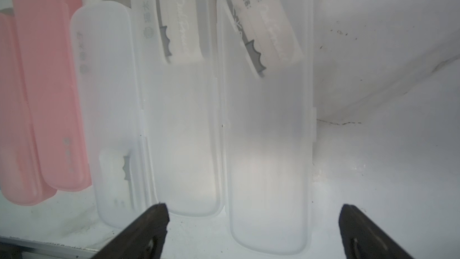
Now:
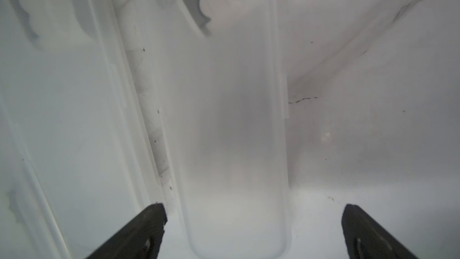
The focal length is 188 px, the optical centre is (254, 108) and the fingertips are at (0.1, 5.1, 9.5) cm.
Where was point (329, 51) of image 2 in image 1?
[374, 88]
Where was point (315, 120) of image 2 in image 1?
[355, 141]
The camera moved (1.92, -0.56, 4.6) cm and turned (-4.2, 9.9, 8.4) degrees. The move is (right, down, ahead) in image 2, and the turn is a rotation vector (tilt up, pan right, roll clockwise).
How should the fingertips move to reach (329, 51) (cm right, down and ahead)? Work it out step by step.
Same point in image 1: (374, 88)
Lens distortion: small, but non-square pixels can throw off triangulation
Depth by eye ≈ 11.1 cm
Right of the camera ≈ 4.4 cm
Down from the camera ≈ -3.1 cm
From the fingertips = (right, down, depth) - fingertips = (4.4, -3.1, 11.1) - (0.1, 5.1, 9.5) = (4.3, -8.2, 1.6) cm
Between the fingers? no
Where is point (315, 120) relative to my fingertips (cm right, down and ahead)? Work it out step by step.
Same point in image 1: (355, 141)
Lens distortion: small
Corrected for the turn = (355, 141) rotated by (4.2, -9.9, -8.4) degrees = (318, 113)
Shift in y = 113 - 120 = -7 px, too small to triangulate
Depth by eye ≈ 12.1 cm
Right of the camera = (x - centre x) × depth / focal length = (315 - 254) × 12.1 / 188 = 3.9 cm
Down from the camera = (y - centre y) × depth / focal length = (120 - 108) × 12.1 / 188 = 0.8 cm
From the fingertips = (right, down, depth) - fingertips = (3.9, 0.8, 12.1) - (0.1, 5.1, 9.5) = (3.8, -4.3, 2.6) cm
Between the fingers? no
